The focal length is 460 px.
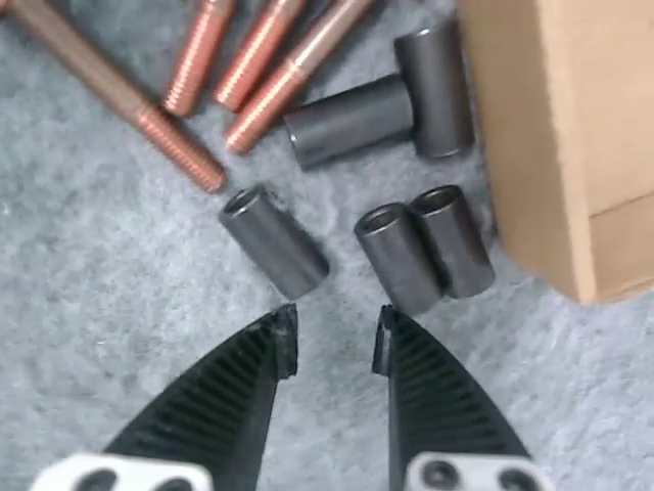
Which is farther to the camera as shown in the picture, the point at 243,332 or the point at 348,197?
the point at 348,197

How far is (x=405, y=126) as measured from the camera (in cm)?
12.8

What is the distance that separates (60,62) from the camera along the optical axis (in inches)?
4.65

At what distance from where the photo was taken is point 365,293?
15.6 centimetres

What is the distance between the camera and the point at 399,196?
0.15 metres

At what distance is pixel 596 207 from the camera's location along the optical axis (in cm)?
16.3

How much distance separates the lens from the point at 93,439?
0.15m

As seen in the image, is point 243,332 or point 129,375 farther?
point 129,375

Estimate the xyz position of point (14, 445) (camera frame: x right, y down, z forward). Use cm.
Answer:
(-10.2, 6.3, 14.5)

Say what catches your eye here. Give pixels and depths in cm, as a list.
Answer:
- cardboard box [552,123]: 10.5 cm
- grey worktop [123,307]: 14.0 cm

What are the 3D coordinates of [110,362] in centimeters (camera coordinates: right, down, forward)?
(-7.0, 3.6, 14.4)

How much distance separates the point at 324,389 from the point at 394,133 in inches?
3.62

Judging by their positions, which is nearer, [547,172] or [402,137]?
[547,172]

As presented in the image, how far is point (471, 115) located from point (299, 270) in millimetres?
68

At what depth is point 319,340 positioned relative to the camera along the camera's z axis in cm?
15.8

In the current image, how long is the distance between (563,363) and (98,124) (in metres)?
0.18

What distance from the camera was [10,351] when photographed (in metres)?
0.14
